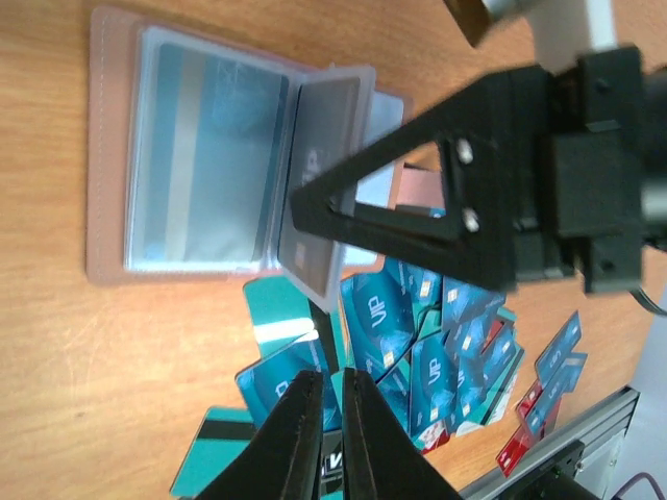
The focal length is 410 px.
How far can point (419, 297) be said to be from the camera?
0.29m

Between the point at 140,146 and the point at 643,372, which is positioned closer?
the point at 140,146

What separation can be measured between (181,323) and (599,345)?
1.817 feet

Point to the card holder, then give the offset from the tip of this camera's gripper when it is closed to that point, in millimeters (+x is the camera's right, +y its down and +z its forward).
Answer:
(104, 208), offset (-90, -49, 66)

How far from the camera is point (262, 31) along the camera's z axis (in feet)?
0.58

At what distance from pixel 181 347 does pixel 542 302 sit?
1.149 feet

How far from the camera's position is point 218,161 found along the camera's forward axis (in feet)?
0.56

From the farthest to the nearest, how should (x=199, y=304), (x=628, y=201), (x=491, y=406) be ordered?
(x=491, y=406) > (x=199, y=304) > (x=628, y=201)

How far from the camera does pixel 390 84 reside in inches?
8.79

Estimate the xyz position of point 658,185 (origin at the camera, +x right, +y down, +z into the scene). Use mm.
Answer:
(97, -18, 120)

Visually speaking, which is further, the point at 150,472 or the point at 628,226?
the point at 150,472

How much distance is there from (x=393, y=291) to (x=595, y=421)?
0.55m

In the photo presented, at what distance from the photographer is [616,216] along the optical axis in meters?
0.10

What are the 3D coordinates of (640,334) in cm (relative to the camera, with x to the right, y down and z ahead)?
(48.1, 13.6, 62.6)

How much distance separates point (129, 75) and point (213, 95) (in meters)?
0.03

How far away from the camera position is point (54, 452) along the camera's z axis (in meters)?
0.18

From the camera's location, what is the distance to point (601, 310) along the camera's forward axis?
50.4 centimetres

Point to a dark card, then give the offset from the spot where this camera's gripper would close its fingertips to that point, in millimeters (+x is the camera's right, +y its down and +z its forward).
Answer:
[328,135], offset (-1, -78, 67)

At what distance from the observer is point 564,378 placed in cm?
48.9
